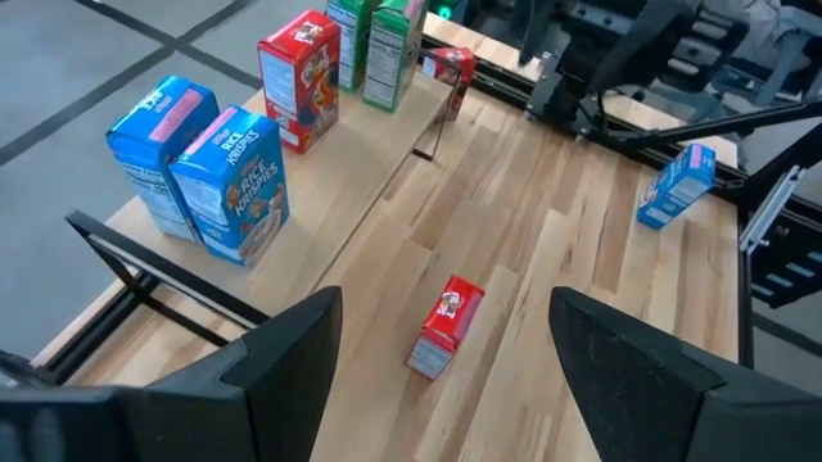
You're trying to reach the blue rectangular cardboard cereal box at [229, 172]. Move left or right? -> Left
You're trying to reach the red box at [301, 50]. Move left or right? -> Left
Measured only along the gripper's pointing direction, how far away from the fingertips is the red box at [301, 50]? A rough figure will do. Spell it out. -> Three hundred millimetres
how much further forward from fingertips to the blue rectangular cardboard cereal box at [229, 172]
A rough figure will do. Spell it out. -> One hundred eighty-five millimetres
